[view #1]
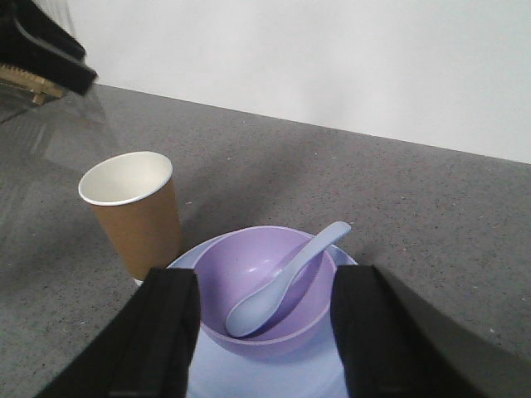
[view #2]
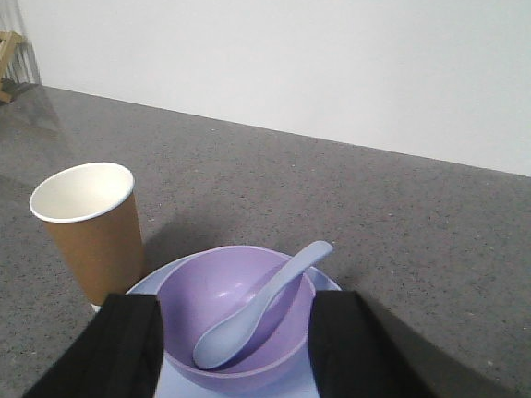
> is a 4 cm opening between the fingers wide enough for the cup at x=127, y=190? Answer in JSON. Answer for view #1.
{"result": false}
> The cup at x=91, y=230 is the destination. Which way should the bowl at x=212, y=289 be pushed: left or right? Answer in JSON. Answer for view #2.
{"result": "left"}
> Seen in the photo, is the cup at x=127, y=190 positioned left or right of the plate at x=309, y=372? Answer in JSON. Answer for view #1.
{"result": "left"}
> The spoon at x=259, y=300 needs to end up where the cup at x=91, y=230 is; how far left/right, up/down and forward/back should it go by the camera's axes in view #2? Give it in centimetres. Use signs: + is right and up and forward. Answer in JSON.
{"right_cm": -13.7, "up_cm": 6.0, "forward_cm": -1.0}
